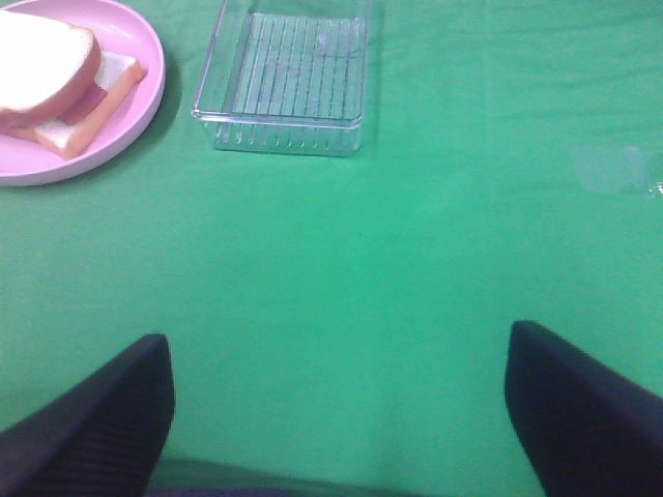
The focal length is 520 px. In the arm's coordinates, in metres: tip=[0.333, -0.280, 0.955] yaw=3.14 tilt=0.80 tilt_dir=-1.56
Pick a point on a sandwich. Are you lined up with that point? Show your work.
Sandwich: at (47, 78)
Where the gripper would land if lowered vertically: (329, 433)
Error right in the image ~ -0.216 m
Error up in the image ~ 0.257 m
Image right, in the arm's axes = (cos(yaw), sin(yaw)) = (cos(3.14), sin(3.14)) = (-1.000, 0.002)
Image up, in the arm's axes = (-sin(yaw), cos(yaw)) = (-0.002, -1.000)
Move = error right * image right + error up * image up = -0.216 * (-1.000, 0.002) + 0.257 * (-0.002, -1.000) = (0.215, -0.257) m
Target = tip + move = (0.333, -0.280) + (0.215, -0.257) = (0.548, -0.537) m
Distance to move = sqrt(0.215**2 + (-0.257)**2) = 0.335 m
Lined up (within 0.02 m)? 0.335 >= 0.02, so no
